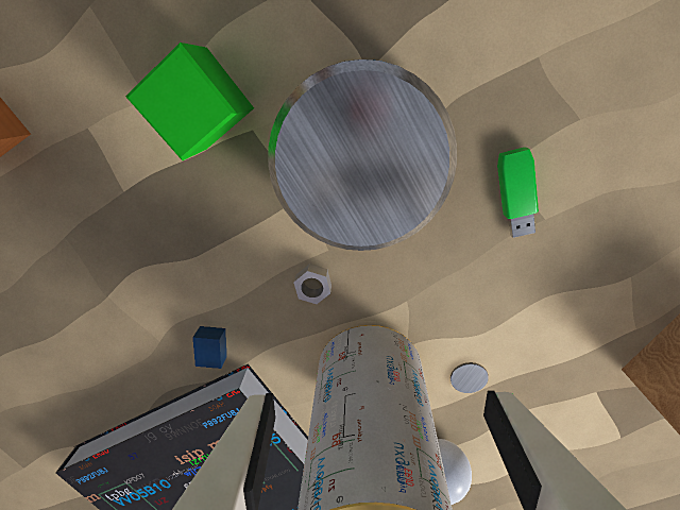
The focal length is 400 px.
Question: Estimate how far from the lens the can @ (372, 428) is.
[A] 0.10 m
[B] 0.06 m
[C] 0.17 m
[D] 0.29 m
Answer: C

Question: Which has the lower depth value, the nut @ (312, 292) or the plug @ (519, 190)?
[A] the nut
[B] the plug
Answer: B

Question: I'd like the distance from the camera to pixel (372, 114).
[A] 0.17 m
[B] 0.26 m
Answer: A

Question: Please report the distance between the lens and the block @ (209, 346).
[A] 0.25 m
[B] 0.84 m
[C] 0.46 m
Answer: A

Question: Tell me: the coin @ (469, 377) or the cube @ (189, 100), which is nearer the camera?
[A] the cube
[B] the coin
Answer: A

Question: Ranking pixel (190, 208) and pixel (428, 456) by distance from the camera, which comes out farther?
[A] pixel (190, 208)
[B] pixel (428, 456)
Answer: A

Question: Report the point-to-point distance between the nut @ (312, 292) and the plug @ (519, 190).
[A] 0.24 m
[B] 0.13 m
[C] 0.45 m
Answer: B

